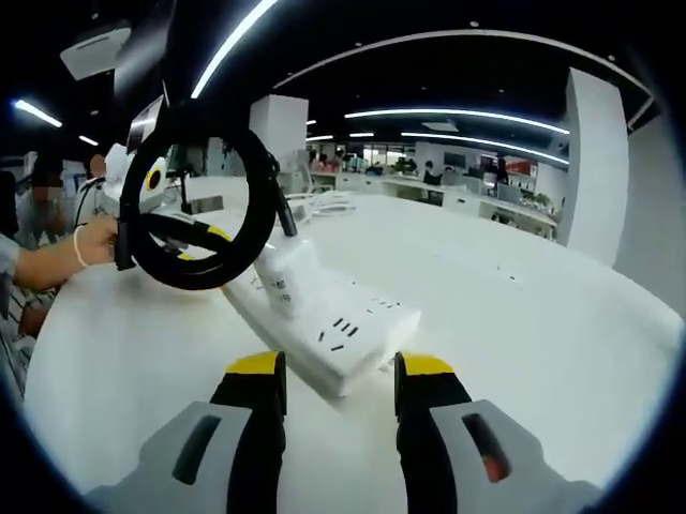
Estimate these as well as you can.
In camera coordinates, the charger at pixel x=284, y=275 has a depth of 13 centimeters.
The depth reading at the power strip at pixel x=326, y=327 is 14 centimeters.
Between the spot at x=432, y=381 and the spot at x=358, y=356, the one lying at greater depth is the spot at x=358, y=356.
